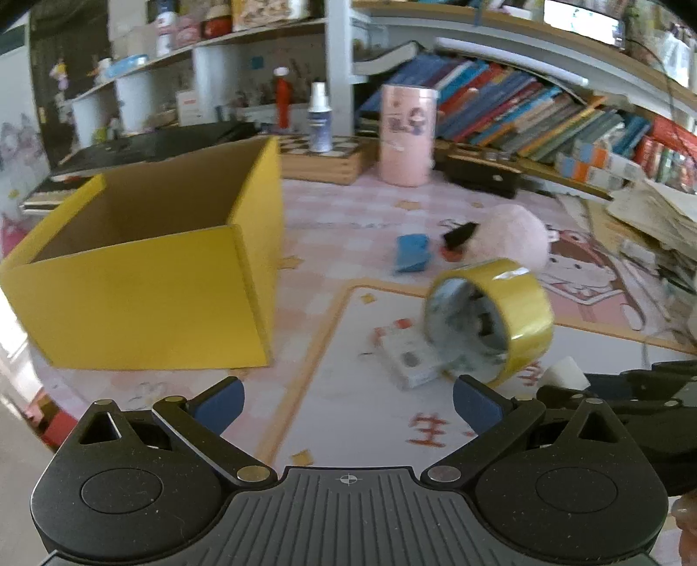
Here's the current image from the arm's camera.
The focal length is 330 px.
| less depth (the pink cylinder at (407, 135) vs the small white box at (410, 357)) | the small white box |
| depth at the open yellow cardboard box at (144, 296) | 177 mm |
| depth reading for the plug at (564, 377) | 172 mm |
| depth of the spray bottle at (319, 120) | 455 mm |
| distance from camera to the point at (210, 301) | 187 mm |
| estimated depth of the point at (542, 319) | 176 mm |
